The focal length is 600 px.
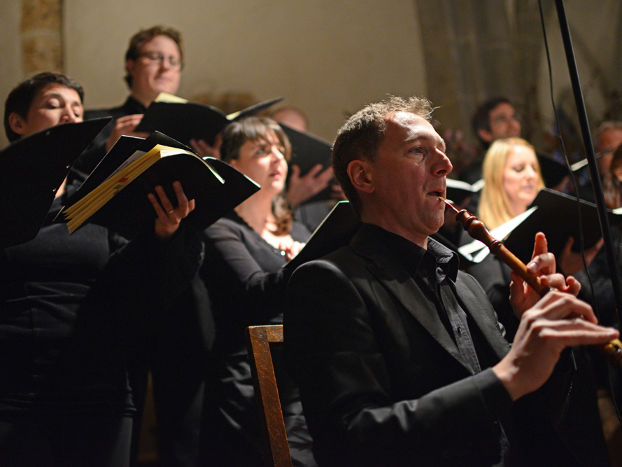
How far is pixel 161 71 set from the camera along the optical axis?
2954 mm

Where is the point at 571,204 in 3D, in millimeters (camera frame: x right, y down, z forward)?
(963, -108, 2205)

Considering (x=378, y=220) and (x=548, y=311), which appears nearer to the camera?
(x=548, y=311)

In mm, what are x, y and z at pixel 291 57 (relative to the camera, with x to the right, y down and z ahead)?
(-172, -1544, 5230)

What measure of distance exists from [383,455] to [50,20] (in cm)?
419

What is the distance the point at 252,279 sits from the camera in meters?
2.13

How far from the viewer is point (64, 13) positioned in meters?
4.36

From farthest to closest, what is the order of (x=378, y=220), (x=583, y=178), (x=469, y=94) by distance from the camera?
(x=469, y=94), (x=583, y=178), (x=378, y=220)

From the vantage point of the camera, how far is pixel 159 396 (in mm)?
2317

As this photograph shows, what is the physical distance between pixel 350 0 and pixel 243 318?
4.24m

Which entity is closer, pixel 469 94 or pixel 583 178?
pixel 583 178

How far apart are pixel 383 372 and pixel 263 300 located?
2.82 ft

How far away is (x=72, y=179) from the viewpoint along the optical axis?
2.13m

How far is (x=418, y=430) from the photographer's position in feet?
3.68

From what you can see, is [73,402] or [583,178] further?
[583,178]

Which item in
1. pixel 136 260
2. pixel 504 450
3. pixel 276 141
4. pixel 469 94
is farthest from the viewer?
pixel 469 94

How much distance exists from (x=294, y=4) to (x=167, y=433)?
4.15m

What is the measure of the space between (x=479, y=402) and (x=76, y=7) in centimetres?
437

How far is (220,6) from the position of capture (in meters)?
5.01

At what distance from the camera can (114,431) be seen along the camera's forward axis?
179cm

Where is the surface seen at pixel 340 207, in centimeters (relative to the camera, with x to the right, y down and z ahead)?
(9, -8, 182)

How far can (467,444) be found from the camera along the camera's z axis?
1.15 metres

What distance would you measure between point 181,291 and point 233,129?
2.96ft
